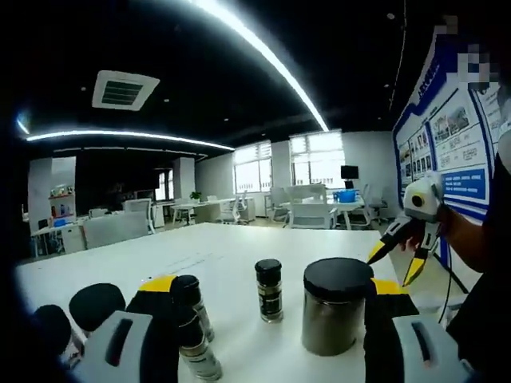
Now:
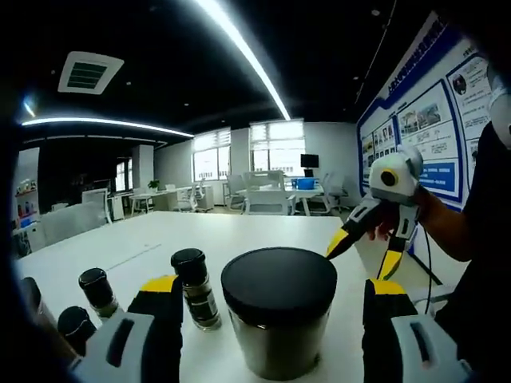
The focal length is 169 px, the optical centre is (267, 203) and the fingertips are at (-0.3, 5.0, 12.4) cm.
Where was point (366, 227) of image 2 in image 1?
[398, 240]
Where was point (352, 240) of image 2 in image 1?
[387, 250]
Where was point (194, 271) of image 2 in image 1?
[271, 276]
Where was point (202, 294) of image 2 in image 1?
[275, 293]
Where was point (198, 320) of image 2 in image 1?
[266, 313]
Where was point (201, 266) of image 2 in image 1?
[278, 273]
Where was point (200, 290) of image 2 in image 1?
[275, 289]
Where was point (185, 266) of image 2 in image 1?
[266, 272]
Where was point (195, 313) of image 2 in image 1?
[265, 308]
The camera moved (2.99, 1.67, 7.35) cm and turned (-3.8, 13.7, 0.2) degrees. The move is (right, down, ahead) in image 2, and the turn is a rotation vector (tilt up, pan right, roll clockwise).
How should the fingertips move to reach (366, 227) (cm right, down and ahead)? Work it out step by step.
Same point in image 1: (398, 240)
Lens distortion: too large to triangulate
Estimated depth ≈ 21.5 cm
Right of the camera ≈ 14.3 cm
Down from the camera ≈ 3.5 cm
Offset = (right, down, depth) - fingertips = (14.3, 3.5, 21.5) - (-0.3, 5.0, 12.4) = (14.6, -1.5, 9.1) cm
If I closed now, would that point be between the fingertips? no
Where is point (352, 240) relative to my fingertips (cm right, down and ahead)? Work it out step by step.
Same point in image 1: (387, 250)
Lens distortion: too large to triangulate
Estimated depth ≈ 21.1 cm
Right of the camera ≈ 11.8 cm
Down from the camera ≈ 5.2 cm
Offset = (right, down, depth) - fingertips = (11.8, 5.2, 21.1) - (-0.3, 5.0, 12.4) = (12.1, 0.2, 8.7) cm
If I closed now, would that point be between the fingertips? no
